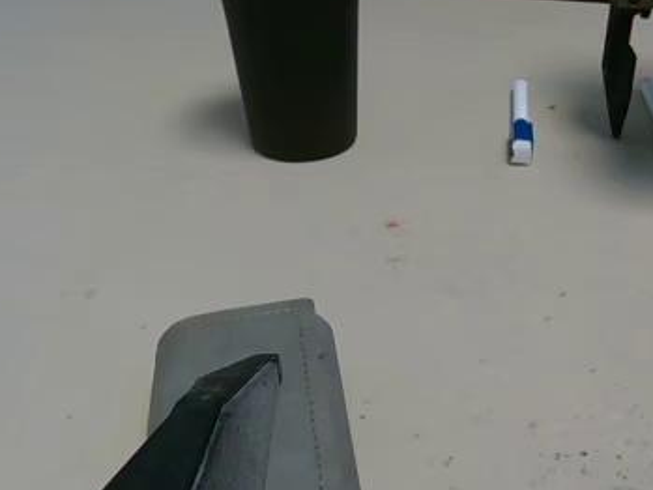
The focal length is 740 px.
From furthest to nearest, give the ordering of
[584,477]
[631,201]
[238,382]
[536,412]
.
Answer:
[631,201] → [536,412] → [584,477] → [238,382]

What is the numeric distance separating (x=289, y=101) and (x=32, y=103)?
0.647 ft

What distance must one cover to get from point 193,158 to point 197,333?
191 mm

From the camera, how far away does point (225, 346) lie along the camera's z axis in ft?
0.76

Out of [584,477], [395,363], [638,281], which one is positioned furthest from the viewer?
[638,281]

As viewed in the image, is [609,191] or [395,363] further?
[609,191]

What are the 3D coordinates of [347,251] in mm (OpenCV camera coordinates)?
(10, 3, 323)

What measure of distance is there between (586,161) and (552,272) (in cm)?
10.9

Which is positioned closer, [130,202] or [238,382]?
[238,382]

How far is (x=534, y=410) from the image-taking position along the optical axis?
233mm

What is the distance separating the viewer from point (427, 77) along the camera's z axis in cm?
50.1

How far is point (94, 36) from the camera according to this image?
1.999 ft

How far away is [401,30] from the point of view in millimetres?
591

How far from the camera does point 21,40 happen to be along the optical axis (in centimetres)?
61.1

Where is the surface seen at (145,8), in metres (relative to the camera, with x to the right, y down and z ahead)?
(-0.153, -0.202, 0.673)

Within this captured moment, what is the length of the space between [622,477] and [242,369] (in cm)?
14.6

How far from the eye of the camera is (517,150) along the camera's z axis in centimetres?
37.9

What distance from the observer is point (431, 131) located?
0.42m

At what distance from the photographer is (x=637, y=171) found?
1.214 feet

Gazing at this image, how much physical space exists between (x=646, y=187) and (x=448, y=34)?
0.879 feet

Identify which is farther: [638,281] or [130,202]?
[130,202]

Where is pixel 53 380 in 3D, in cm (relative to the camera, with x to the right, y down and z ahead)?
(-9.4, 4.8, 26.6)
